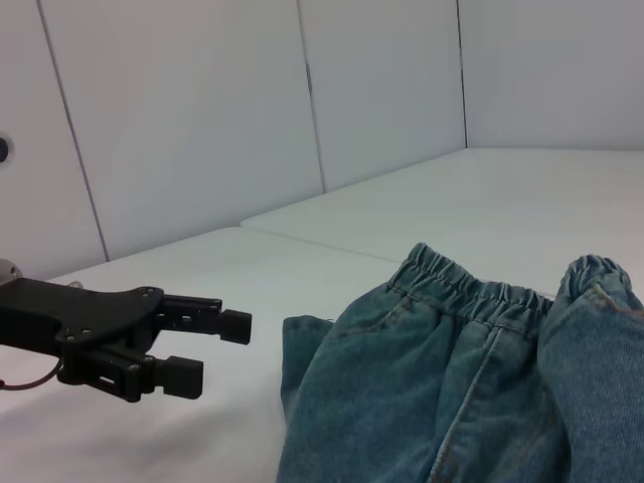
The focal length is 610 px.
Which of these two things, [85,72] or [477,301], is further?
[85,72]

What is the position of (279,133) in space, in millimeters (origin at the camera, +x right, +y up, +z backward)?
(-80, 181, -1006)

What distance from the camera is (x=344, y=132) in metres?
1.088

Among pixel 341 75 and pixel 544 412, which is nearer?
pixel 544 412

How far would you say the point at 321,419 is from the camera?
35.6cm

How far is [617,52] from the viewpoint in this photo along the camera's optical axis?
101.6cm

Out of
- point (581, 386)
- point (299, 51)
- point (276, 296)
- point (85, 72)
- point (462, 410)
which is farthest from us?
point (299, 51)

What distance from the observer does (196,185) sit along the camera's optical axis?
93.2 centimetres

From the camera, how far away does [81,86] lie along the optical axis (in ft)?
2.658

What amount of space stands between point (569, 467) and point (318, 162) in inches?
32.81

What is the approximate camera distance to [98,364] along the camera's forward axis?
0.351m

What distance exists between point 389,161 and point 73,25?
1.953 ft

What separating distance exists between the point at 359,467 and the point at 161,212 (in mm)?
665

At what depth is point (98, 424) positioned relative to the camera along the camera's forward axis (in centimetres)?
45.1

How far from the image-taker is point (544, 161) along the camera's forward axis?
107.8 centimetres

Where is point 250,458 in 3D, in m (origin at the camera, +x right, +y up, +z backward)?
(-0.049, -0.136, -0.388)

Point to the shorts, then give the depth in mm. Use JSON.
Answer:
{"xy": [474, 381], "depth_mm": 339}

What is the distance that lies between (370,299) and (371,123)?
0.728 m
